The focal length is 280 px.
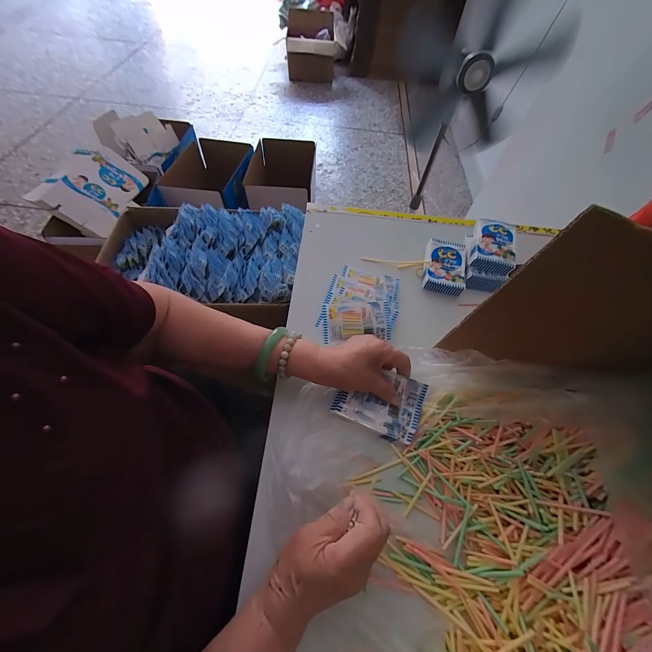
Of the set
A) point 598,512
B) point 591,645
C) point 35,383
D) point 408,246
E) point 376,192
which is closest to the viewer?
point 35,383

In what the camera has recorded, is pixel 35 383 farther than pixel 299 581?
No

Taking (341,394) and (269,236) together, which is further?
(269,236)

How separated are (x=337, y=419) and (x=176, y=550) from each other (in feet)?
0.68

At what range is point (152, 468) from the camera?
234 mm

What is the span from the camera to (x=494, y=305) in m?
0.29

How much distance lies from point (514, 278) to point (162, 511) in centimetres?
37.0

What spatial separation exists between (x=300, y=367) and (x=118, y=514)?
0.20 m

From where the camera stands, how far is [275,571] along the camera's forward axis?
0.834 ft

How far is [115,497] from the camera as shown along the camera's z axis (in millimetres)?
200

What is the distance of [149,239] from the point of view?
69.2cm

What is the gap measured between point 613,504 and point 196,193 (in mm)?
1106

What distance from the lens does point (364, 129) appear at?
7.026 ft

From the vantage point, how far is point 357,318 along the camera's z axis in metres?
0.44

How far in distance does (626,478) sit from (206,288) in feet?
2.21

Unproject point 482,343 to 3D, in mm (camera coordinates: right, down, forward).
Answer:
(189, 21, 335)

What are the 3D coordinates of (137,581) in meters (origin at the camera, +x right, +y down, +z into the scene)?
(-0.133, 0.179, 0.195)

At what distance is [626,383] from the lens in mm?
287

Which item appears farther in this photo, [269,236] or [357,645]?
[269,236]

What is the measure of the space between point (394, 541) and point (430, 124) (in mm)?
1070

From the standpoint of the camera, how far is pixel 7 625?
140mm

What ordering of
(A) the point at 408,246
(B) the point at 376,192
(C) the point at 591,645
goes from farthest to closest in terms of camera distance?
(B) the point at 376,192
(A) the point at 408,246
(C) the point at 591,645

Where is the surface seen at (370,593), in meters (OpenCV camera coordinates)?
(0.046, 0.277, 0.288)
